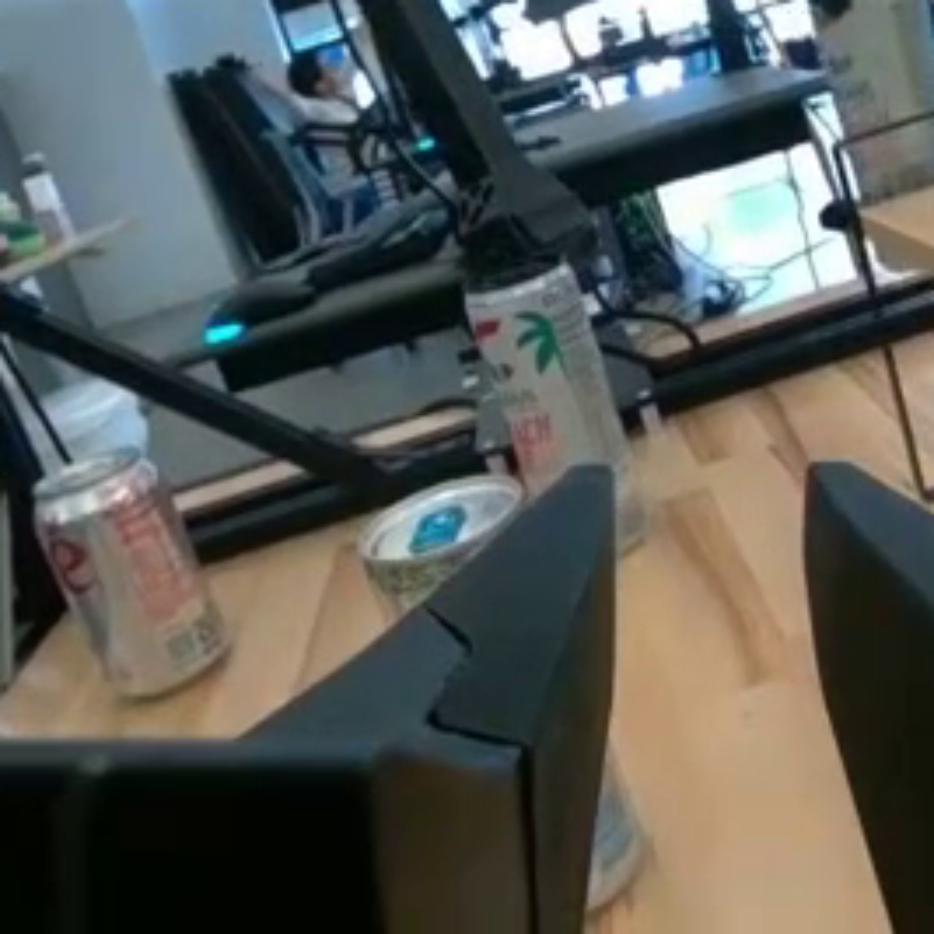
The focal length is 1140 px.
1. In this picture, how far from the camera is the red-and-silver cola can at x=113, y=533?
(A) 56 cm
(B) 120 cm
(C) 12 cm
(D) 26 cm
A
2. Distance from the white can at x=883, y=61 to the red-and-silver cola can at x=113, y=533?
(A) 67 cm
(B) 44 cm
(C) 29 cm
(D) 101 cm
B
3. real length of the red-and-silver cola can at x=113, y=533?
(A) 26 cm
(B) 13 cm
B
